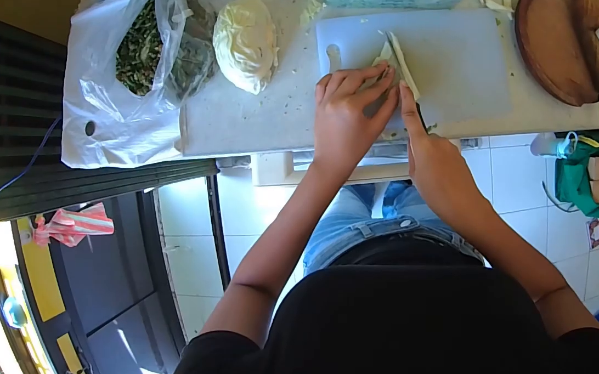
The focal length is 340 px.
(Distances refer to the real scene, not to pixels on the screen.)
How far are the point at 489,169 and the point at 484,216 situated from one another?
3.667ft

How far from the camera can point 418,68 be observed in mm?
376

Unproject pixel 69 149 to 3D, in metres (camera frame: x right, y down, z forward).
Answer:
(-0.382, -0.046, 0.456)

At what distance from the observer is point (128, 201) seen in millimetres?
1373

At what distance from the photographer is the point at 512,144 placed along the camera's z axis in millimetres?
1228

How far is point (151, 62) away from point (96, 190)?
48.6cm

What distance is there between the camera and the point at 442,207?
1.039 feet

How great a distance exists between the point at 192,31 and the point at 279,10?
118 millimetres

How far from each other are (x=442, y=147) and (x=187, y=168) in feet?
2.956

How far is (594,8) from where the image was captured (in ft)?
0.901

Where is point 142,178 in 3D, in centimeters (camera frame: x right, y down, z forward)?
(-42.3, -1.1, 83.5)

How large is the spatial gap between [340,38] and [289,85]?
0.288 feet

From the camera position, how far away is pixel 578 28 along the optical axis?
30.8 cm

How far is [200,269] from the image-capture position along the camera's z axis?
57.09 inches

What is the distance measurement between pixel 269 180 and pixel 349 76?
0.559ft

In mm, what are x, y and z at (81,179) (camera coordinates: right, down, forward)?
(-488, 0, 634)

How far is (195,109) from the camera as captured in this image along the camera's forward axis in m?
0.428

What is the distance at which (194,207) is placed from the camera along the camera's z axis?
1.430 m
